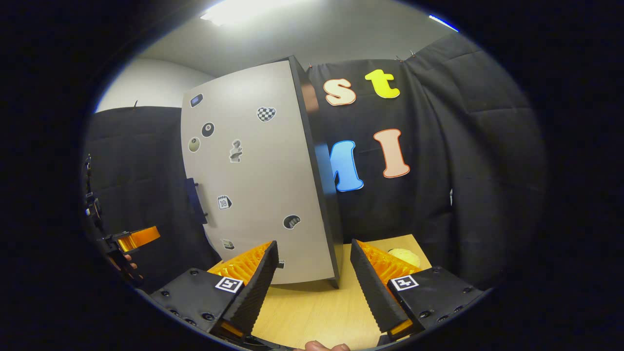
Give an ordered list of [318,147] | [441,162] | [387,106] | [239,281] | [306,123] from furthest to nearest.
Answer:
1. [387,106]
2. [441,162]
3. [318,147]
4. [306,123]
5. [239,281]

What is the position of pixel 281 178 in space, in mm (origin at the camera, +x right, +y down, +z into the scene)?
(-73, -1, 349)

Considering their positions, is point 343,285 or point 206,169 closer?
point 206,169

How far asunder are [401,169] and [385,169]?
0.319 ft

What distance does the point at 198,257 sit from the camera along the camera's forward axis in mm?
642

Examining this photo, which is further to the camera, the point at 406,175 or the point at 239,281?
the point at 406,175

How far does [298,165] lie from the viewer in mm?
343

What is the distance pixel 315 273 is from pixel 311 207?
0.25 m

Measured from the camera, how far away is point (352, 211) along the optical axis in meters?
0.82

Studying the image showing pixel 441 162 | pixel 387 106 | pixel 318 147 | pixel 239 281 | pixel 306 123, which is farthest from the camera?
pixel 387 106

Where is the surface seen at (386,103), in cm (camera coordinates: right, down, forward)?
(44.0, -51.3, 74.9)

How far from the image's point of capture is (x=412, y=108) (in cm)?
70.3

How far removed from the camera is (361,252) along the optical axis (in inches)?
4.59

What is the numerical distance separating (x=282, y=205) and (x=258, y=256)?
24.8 centimetres

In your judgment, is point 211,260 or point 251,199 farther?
point 211,260

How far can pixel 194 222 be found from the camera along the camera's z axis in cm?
70.1

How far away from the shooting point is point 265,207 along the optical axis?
363 millimetres

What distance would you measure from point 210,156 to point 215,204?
15.1 cm

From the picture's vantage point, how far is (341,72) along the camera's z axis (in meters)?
0.79

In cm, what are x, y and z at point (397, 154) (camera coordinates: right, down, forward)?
(46.4, -15.2, 76.0)

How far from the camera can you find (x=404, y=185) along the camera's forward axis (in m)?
0.76

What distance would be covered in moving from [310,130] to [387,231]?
0.80m

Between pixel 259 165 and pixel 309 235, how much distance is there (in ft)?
0.76
